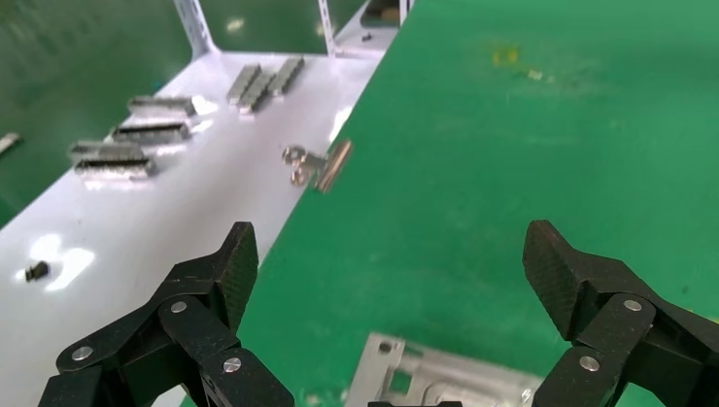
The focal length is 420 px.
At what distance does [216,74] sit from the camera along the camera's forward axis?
774 millimetres

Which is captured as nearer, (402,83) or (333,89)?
(402,83)

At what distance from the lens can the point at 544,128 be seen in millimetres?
424

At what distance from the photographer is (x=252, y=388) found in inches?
3.16

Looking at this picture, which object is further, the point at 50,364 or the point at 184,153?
the point at 184,153

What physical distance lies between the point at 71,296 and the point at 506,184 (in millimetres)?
471

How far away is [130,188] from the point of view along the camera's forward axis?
57.1 cm

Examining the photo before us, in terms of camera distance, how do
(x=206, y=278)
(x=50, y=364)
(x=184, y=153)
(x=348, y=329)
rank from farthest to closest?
(x=184, y=153) > (x=50, y=364) > (x=348, y=329) > (x=206, y=278)

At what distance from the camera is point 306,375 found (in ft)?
0.91

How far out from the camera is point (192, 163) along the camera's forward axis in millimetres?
594

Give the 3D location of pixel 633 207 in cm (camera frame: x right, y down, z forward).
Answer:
(22.5, 0.3, 34.6)

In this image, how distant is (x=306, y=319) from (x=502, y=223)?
0.18 metres

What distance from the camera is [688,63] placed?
18.69 inches

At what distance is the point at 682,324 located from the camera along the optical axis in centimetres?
9.9

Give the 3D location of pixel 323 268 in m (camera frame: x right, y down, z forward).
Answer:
(-0.029, 0.052, 0.337)

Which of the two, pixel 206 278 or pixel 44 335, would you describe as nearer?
pixel 206 278

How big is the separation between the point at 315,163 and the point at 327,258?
0.12 meters

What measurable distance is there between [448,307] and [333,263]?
96 mm

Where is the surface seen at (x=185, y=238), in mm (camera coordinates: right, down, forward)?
(-205, 41, 495)

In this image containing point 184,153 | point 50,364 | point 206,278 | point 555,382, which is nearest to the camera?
point 555,382

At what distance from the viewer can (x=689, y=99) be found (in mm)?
431

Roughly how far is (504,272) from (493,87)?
251mm

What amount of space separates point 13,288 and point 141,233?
0.15 metres
